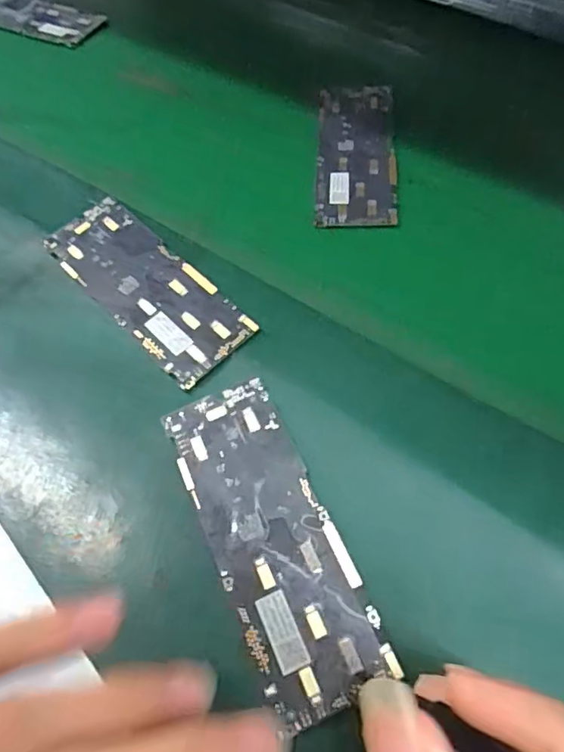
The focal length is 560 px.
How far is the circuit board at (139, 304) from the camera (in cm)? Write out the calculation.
Edges: (79, 217), (224, 361)
Physical size ≈ 9.9 cm
Size in pixels = √((224 - 79)² + (361 - 217)²) = 204 px
Depth = focal length × physical size / size in pixels = 560 × 9.9 / 204 = 27.2 cm
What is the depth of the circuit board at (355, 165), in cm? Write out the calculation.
Edges: (354, 88), (356, 227)
Physical size ≈ 8.2 cm
Size in pixels = √((356 - 354)² + (227 - 88)²) = 139 px
Depth = focal length × physical size / size in pixels = 560 × 8.2 / 139 = 33.0 cm
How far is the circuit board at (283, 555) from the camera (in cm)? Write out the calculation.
Edges: (205, 395), (345, 709)
Physical size ≈ 12.7 cm
Size in pixels = √((345 - 205)² + (709 - 395)²) = 344 px
Depth = focal length × physical size / size in pixels = 560 × 12.7 / 344 = 20.7 cm
